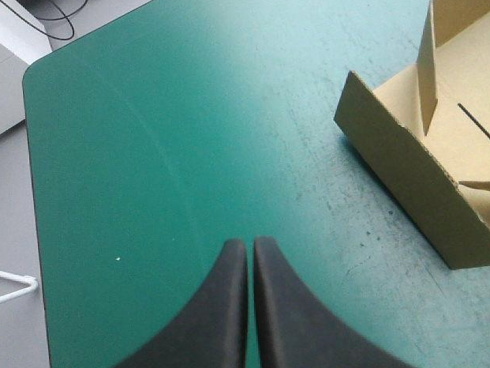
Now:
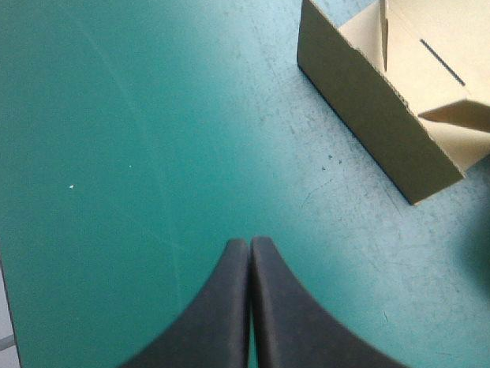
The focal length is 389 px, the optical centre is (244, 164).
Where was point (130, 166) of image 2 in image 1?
[172, 239]
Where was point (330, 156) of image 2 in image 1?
[368, 233]
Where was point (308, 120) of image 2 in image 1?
[345, 196]
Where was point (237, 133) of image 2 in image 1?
[274, 207]
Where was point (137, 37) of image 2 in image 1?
[183, 119]
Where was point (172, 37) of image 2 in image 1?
[214, 119]
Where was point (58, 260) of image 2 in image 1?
[100, 332]
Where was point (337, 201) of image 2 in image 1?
[377, 279]
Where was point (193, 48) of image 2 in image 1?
[233, 129]
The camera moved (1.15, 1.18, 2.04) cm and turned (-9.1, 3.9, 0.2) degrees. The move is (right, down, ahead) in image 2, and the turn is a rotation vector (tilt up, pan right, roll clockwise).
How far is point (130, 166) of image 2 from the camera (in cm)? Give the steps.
Same point in image 1: (172, 239)
Lens distortion: small
Without the rotation = (172, 239) rotated by (9.1, -3.9, -0.2) degrees = (146, 177)
Parallax in x = 146 - 130 = 16 px
Pixels from centre = 146 - 244 = -98 px
Depth = (focal length * move right - pixels from centre * move ahead) / parallax = (389 * 1.15 - (-98) * 2.04) / 16 = (447.35 - (-199.92)) / 16 = 647.27 / 16 = 40.5 cm
